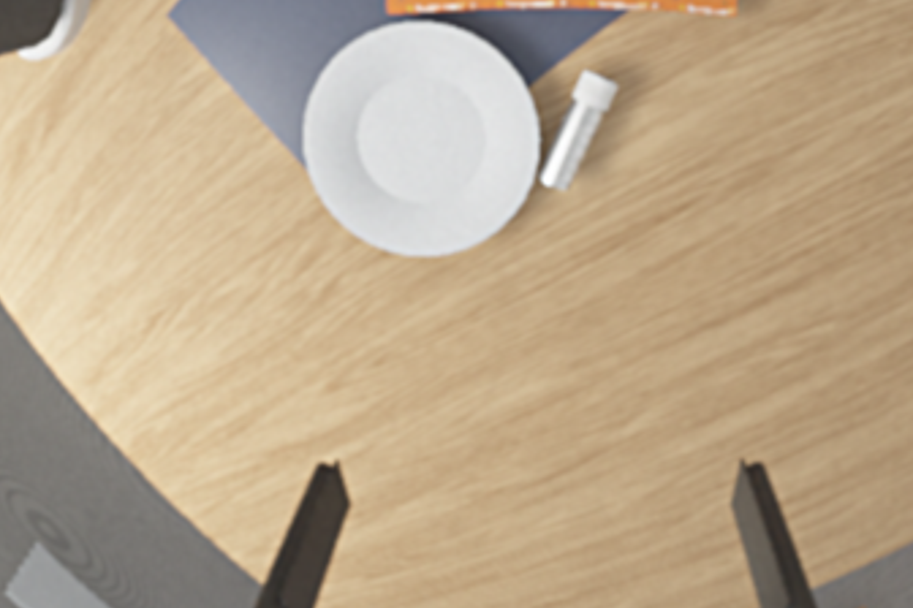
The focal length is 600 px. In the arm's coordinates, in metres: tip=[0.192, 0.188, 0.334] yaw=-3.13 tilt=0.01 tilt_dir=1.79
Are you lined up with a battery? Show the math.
Battery: pixel (577, 131)
Going straight down, the gripper lands at: (551, 120)
Gap right in the image ≈ 0.015 m
Gap up in the image ≈ -0.003 m
Image right, in the arm's axes = (cos(yaw), sin(yaw)) = (cos(-3.13), sin(-3.13)) = (-1.000, -0.012)
Image up, in the arm's axes = (-sin(yaw), cos(yaw)) = (0.012, -1.000)
Move = gap right · image right + gap up · image up = 0.015 · (-1.000, -0.012) + (-0.003) · (0.012, -1.000) = (-0.015, 0.003) m
Goal = tip + move = (0.192, 0.188) + (-0.015, 0.003) = (0.177, 0.191) m
Length of the move = √((-0.015)² + 0.003²) = 0.015 m
Lined up (within 0.02 m)? 0.015 < 0.02, so yes
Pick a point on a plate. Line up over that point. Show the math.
Plate: pixel (422, 139)
Going straight down, the gripper lands at: (551, 120)
Gap right in the image ≈ -0.079 m
Gap up in the image ≈ -0.009 m
Image right, in the arm's axes = (cos(yaw), sin(yaw)) = (cos(-3.13), sin(-3.13)) = (-1.000, -0.012)
Image up, in the arm's axes = (-sin(yaw), cos(yaw)) = (0.012, -1.000)
Move = gap right · image right + gap up · image up = -0.079 · (-1.000, -0.012) + (-0.009) · (0.012, -1.000) = (0.079, 0.010) m
Goal = tip + move = (0.192, 0.188) + (0.079, 0.010) = (0.271, 0.198) m
Length of the move = √(0.079² + 0.010²) = 0.080 m
Lined up before moving (within 0.02 m)? 0.080 ≥ 0.02, so no
